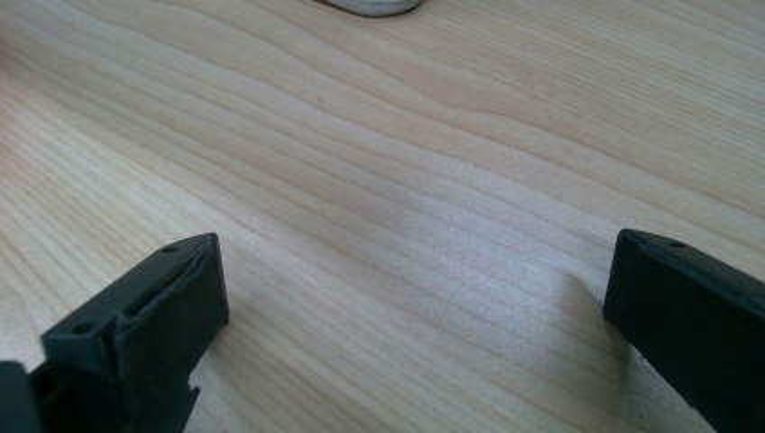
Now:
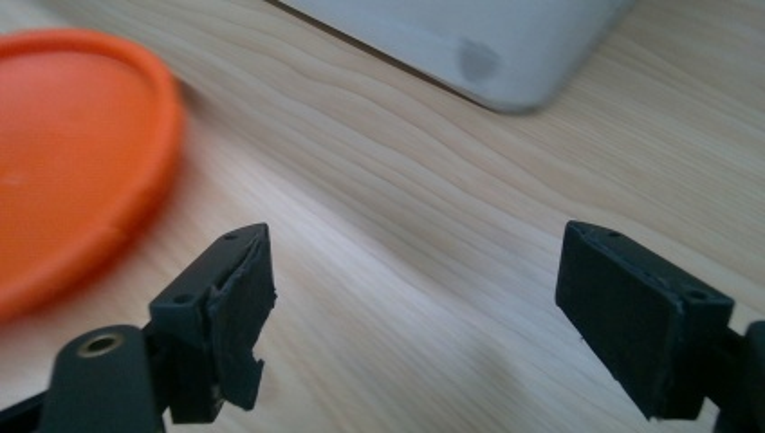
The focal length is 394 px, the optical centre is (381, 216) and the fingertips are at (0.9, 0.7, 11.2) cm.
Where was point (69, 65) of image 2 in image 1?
out of view
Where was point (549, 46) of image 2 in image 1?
out of view
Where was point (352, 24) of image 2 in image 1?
out of view
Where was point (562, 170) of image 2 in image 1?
[441, 75]
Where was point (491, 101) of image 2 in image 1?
[359, 4]
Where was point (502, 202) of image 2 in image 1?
[370, 119]
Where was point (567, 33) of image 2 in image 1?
out of view
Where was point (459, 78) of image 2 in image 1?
out of view
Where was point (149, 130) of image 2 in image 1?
out of view
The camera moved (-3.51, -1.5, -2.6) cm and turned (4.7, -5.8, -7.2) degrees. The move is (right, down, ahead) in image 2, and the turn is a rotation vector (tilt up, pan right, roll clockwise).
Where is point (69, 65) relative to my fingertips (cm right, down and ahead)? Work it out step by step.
Match in image 1: out of view, so can't triangulate
Depth ≈ 18.3 cm
Right of the camera ≈ -14.7 cm
Down from the camera ≈ -7.1 cm
From the fingertips = (right, down, depth) − fingertips = (-14.7, -7.1, 18.3) − (0.9, 0.7, 11.2) = (-15.6, -7.8, 7.1) cm
Between the fingers? no
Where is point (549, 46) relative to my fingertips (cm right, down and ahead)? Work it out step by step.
Match in image 1: out of view, so can't triangulate
Depth ≈ 14.5 cm
Right of the camera = (x − centre x) × depth ÷ focal length = (549 − 381) × 14.5 ÷ 394 = 6.2 cm
Down from the camera = (y − centre y) × depth ÷ focal length = (46 − 216) × 14.5 ÷ 394 = -6.3 cm
From the fingertips = (right, down, depth) − fingertips = (6.2, -6.3, 14.5) − (0.9, 0.7, 11.2) = (5.3, -7.0, 3.3) cm
Between the fingers? no
